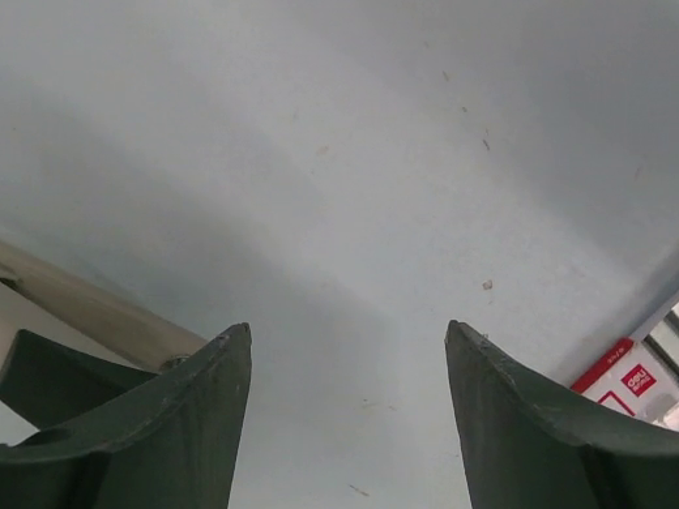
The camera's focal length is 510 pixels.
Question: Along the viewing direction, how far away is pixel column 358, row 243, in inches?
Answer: About 8.2 inches from the camera.

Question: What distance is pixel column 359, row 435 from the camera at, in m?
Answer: Looks like 0.215 meters.

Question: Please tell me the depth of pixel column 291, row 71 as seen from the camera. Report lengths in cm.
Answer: Pixel column 291, row 71 sits about 20.5 centimeters away.

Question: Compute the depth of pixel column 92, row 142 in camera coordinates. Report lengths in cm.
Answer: Looks like 21.4 centimeters.

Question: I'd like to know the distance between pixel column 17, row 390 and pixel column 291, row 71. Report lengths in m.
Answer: approx 0.151 meters

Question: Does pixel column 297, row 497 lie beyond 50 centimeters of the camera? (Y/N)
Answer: N

